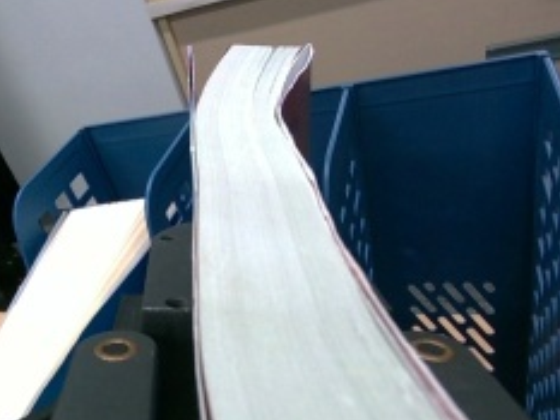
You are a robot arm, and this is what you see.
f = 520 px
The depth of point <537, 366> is 0.30 m.
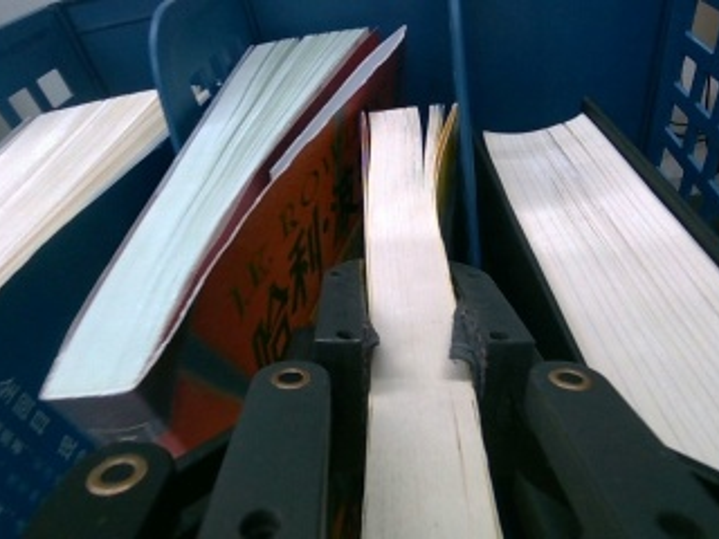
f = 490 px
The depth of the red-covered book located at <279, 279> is 0.13 m.
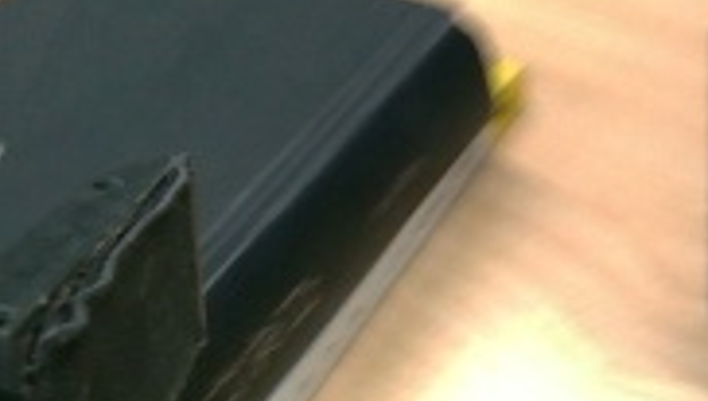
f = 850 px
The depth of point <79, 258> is 0.07 m.
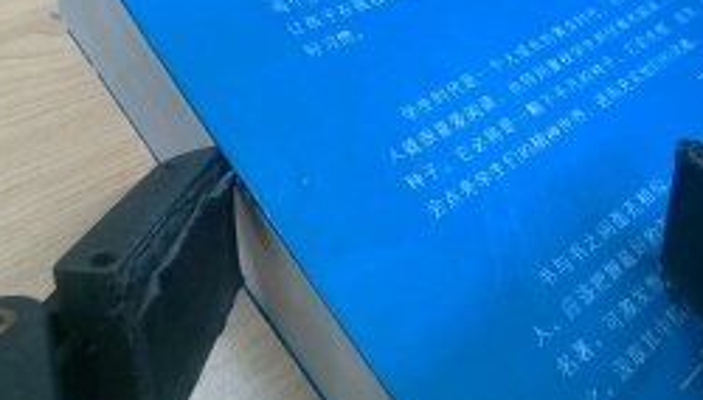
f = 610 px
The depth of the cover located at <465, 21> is 0.11 m.
